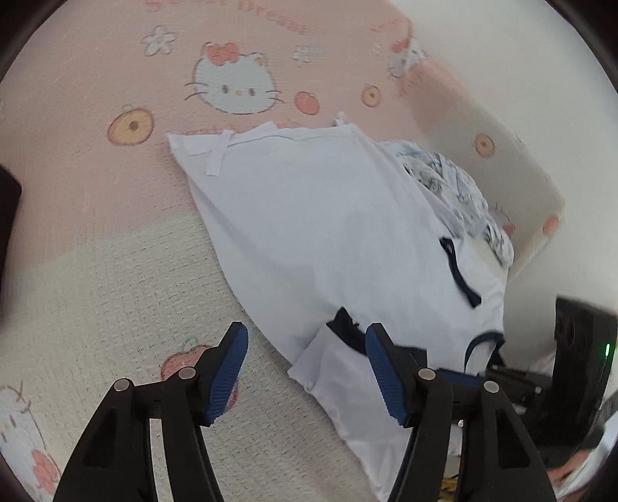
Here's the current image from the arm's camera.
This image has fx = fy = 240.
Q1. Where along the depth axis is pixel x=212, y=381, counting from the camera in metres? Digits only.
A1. 0.069

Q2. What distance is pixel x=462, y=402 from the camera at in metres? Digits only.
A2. 0.059

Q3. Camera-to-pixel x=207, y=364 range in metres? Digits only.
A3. 0.077

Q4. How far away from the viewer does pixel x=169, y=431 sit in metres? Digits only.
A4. 0.045

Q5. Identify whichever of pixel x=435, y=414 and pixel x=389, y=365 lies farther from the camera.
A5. pixel x=389, y=365

